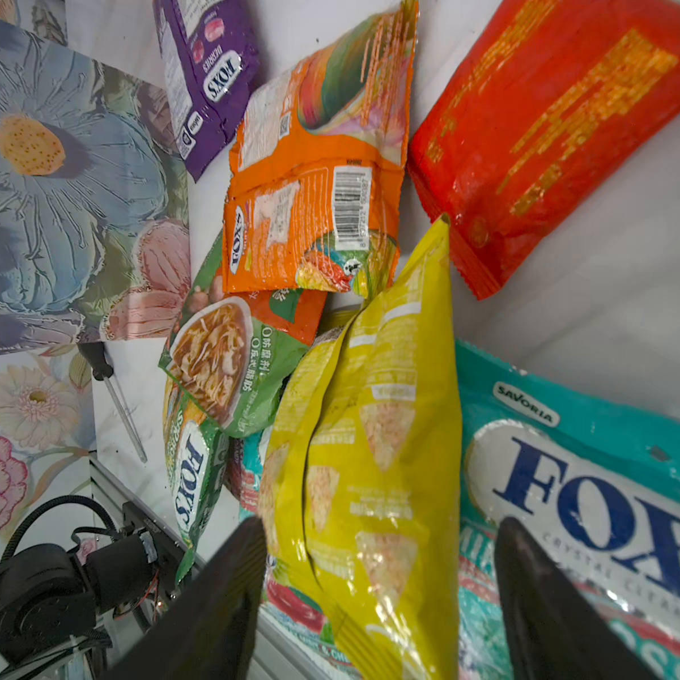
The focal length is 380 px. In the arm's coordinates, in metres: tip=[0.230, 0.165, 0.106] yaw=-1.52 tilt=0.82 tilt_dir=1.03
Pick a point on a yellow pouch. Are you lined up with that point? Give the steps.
Yellow pouch: at (378, 440)
Going straight down, the gripper lands at: (421, 504)
Gap right in the image ≈ -0.015 m
Gap up in the image ≈ 0.015 m
Image right, in the arm's axes = (cos(yaw), sin(yaw)) = (cos(-1.52), sin(-1.52)) = (0.051, -0.999)
Image up, in the arm's axes = (-sin(yaw), cos(yaw)) = (0.999, 0.051)
Move = gap right × image right + gap up × image up = -0.015 × (0.051, -0.999) + 0.015 × (0.999, 0.051) = (0.014, 0.016) m
New position = tip + move = (0.230, 0.165) + (0.014, 0.016) = (0.244, 0.181) m
Length of the move = √(0.014² + 0.016²) = 0.021 m
Lined up (within 0.02 m)? 0.021 ≥ 0.02, so no
